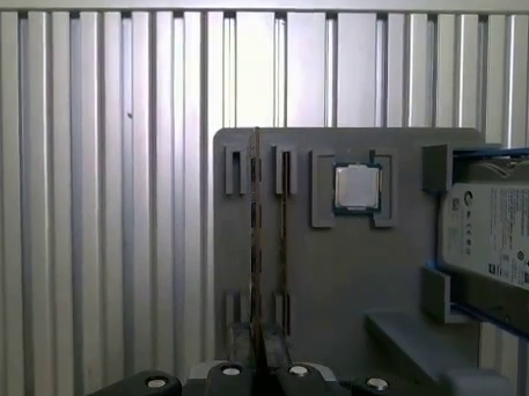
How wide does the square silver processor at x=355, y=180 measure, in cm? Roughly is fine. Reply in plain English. It measures about 3 cm.
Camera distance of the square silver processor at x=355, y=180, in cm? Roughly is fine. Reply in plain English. Close to 34 cm.
